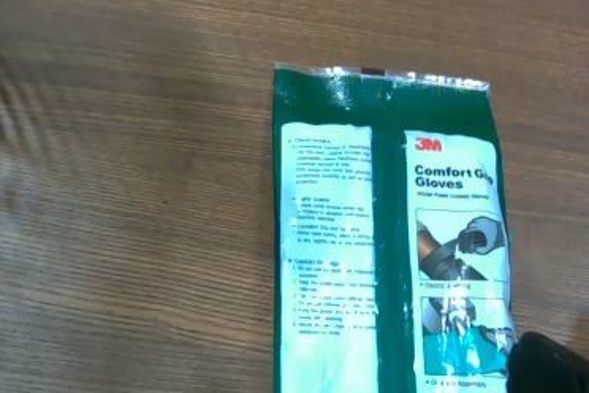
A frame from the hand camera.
Query: How far am I from the package at (395, 336), measured at the fingertips? (Unit: mm) Digits only.
Result: 185
